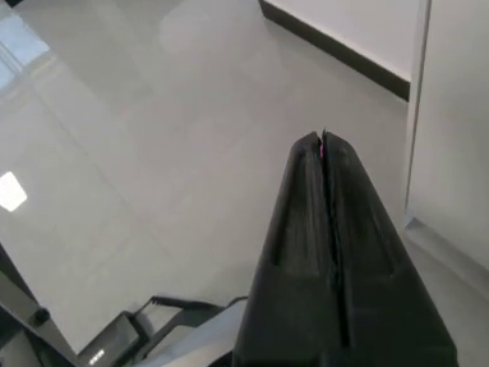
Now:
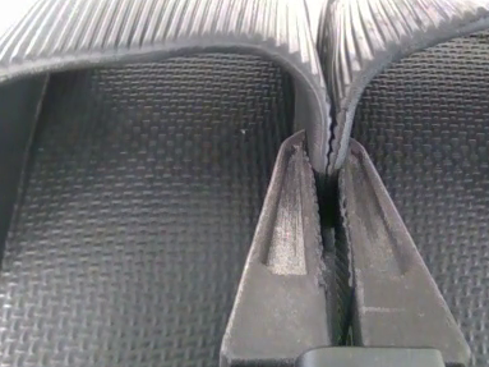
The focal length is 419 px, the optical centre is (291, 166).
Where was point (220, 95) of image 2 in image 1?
out of view
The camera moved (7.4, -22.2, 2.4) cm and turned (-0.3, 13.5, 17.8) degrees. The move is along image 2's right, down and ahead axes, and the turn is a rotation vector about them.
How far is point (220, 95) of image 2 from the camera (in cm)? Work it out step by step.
In image 1: out of view, so can't triangulate
Depth ≈ 18.7 cm
